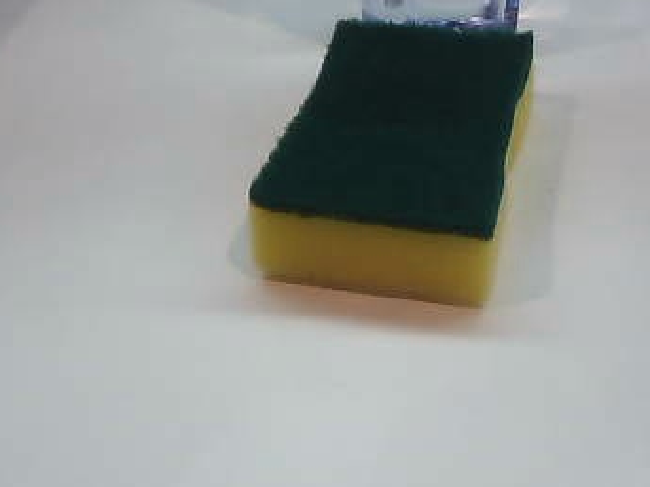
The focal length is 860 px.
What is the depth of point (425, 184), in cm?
24.1
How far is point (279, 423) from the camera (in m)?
0.219
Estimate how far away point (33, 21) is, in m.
0.378
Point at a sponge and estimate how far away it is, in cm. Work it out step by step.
Location: (378, 190)
Edge pixels: (281, 139), (506, 171)
Span in pixels = sqrt((506 - 281)^2 + (171 - 139)^2) = 227 px
Actual span: about 6.7 cm
Distance = focal length * actual span / span in pixels = 860 * 6.7 / 227 = 25.4 cm
